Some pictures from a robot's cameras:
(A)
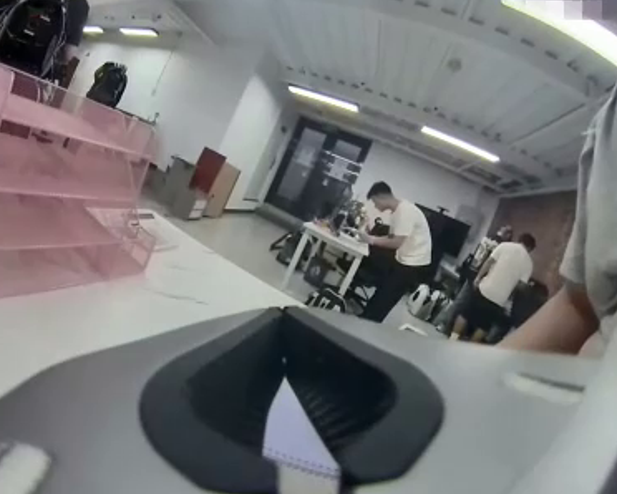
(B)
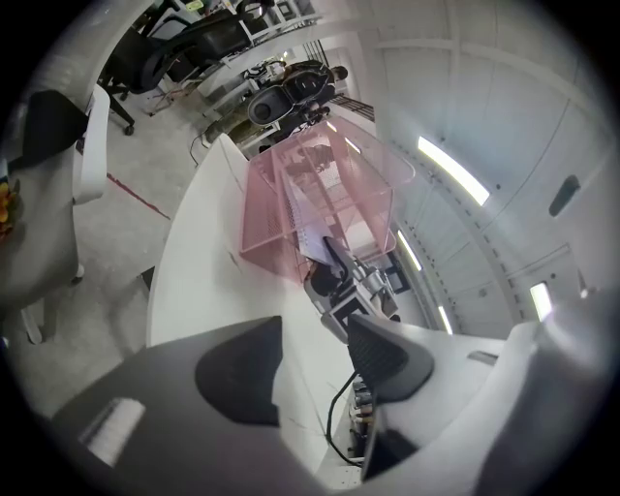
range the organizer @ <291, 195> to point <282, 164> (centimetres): 12
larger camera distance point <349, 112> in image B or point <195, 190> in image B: point <349, 112> in image B
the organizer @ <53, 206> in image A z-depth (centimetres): 22
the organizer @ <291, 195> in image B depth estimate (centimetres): 23
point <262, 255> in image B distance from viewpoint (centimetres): 27
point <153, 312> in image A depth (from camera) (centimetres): 39
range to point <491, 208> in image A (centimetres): 448
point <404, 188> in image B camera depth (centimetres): 315
